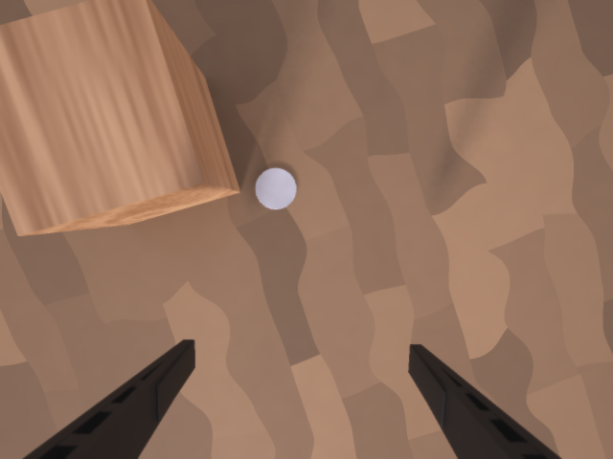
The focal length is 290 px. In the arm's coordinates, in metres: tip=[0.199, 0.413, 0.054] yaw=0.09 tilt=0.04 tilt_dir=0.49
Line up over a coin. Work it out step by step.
Coin: pixel (276, 188)
Going straight down, the gripper lands at: (300, 317)
Offset right in the picture ~ -0.013 m
Offset up in the picture ~ 0.065 m
Picture right, in the arm's axes = (cos(yaw), sin(yaw)) = (cos(0.09), sin(0.09)) = (0.996, 0.090)
Picture up, in the arm's axes = (-sin(yaw), cos(yaw)) = (-0.090, 0.996)
Move = offset right * picture right + offset up * picture up = -0.013 * (0.996, 0.090) + 0.065 * (-0.090, 0.996) = (-0.019, 0.064) m
Target = tip + move = (0.199, 0.413) + (-0.019, 0.064) = (0.180, 0.477) m
Length of the move = sqrt((-0.019)**2 + 0.064**2) = 0.067 m
Lined up to begin with (within 0.02 m)? 0.067 >= 0.02, so no
